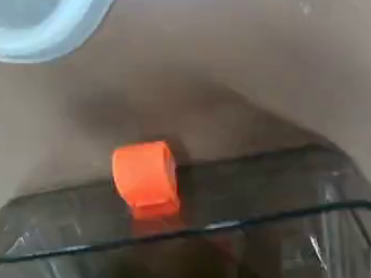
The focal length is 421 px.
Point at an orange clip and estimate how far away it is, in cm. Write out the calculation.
Pixel: (144, 177)
Edges: (140, 142), (150, 219)
Size in the image = sqrt((150 - 140)^2 + (219 - 142)^2) = 78 px
True size: about 2.2 cm
Depth = focal length * true size / size in the image = 421 * 2.2 / 78 = 11.9 cm
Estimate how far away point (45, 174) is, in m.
0.146
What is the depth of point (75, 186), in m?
0.148
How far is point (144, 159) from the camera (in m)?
0.113
